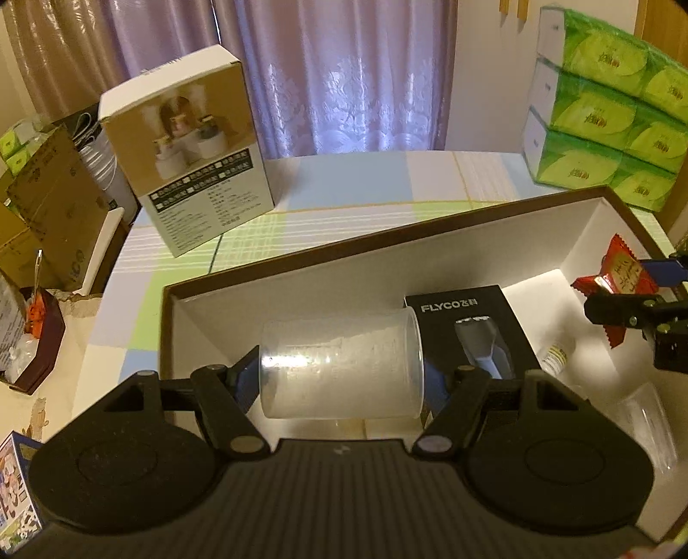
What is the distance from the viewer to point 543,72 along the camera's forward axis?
11.43 inches

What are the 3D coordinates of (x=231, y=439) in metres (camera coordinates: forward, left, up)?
(0.061, 0.024, -0.036)

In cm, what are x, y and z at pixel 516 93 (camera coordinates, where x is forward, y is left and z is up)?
(89.4, -63.2, 65.4)

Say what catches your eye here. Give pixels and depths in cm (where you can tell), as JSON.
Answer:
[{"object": "white product box", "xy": [189, 151], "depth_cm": 25.5}, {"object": "checked tablecloth", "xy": [366, 194], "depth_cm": 37.2}, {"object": "packet", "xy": [619, 280]}, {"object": "clear plastic cup", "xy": [340, 370]}, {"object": "black FLYCO carton", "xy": [469, 331], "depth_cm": 20.1}, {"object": "open white box", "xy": [301, 280], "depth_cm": 18.5}]

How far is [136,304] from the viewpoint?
0.971 ft

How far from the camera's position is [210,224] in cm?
32.7

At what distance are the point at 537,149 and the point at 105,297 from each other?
579 mm

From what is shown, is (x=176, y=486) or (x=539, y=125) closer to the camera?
(x=176, y=486)

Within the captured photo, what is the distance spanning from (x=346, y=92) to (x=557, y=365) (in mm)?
1192

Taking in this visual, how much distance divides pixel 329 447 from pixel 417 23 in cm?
122.7

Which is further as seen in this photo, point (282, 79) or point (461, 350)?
point (282, 79)

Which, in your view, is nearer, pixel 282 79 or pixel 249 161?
pixel 249 161

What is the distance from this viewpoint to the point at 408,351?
12.2 cm

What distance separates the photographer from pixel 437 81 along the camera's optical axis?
101.5cm

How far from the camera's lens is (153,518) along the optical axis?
0.034m

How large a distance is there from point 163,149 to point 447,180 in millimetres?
327

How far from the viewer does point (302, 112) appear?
116.7cm

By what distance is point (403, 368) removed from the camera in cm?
11.9
